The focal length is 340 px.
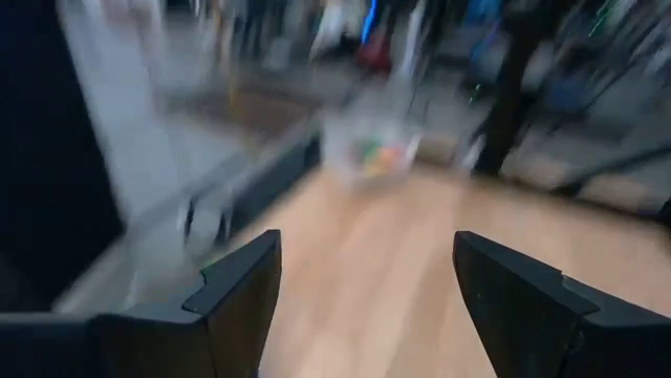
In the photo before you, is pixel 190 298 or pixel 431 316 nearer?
pixel 190 298

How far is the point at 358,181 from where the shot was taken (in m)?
0.651

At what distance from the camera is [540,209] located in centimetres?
65.1

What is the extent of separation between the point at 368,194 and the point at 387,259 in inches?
6.33

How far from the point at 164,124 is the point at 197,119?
23.4 cm

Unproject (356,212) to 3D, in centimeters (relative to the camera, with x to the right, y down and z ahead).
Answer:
(3.3, 3.6, 60.6)

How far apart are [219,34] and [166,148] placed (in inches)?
62.46

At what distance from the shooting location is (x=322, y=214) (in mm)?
594

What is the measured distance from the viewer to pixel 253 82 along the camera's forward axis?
10.144 feet

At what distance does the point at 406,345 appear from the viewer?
16.41 inches

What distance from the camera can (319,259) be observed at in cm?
51.5

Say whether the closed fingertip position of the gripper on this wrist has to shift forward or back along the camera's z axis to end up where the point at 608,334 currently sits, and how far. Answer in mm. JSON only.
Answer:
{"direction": "back", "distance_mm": 57}

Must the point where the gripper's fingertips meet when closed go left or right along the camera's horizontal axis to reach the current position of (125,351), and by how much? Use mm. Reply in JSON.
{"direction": "left", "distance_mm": 35}

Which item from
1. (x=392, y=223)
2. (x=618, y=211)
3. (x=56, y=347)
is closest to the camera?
(x=56, y=347)

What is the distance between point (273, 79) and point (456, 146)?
2.702 metres

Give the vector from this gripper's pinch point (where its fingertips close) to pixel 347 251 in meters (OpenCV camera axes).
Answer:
(0.004, 0.073, 0.423)

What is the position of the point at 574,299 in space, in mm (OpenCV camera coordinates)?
(44, 20, 63)

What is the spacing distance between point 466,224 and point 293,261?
1.025 ft

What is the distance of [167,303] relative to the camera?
64mm

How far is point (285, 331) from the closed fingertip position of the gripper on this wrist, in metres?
0.354

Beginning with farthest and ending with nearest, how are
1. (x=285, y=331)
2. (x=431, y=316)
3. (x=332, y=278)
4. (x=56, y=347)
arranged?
(x=332, y=278) > (x=431, y=316) > (x=285, y=331) > (x=56, y=347)

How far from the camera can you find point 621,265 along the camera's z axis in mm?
550

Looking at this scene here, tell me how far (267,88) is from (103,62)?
1.386 meters

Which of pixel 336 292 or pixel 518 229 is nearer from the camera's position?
pixel 336 292

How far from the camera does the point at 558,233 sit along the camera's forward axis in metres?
0.600

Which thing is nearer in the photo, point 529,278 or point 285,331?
point 529,278

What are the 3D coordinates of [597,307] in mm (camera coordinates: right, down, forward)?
(46, 20, 60)
